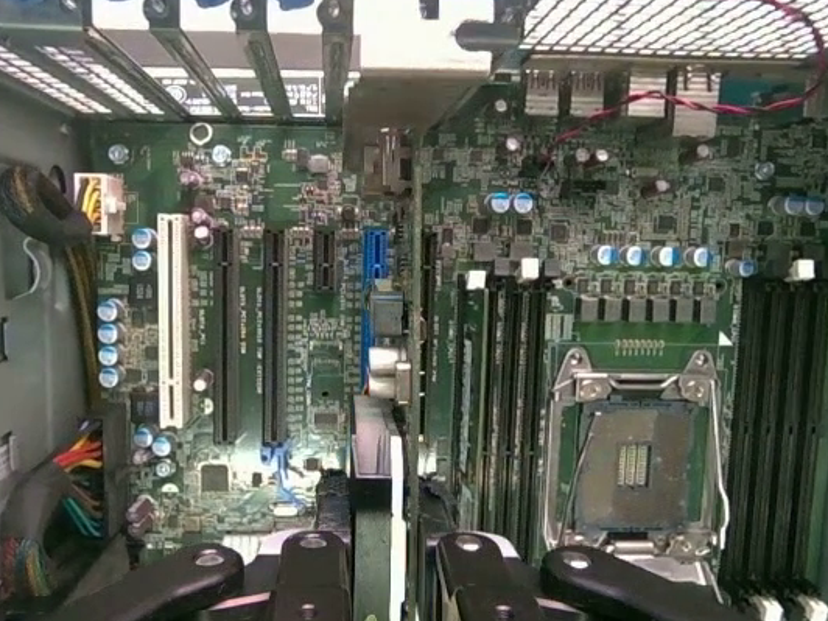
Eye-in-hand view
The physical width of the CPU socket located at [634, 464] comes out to 7.8 centimeters.
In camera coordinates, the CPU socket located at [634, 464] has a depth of 26.7 centimeters.
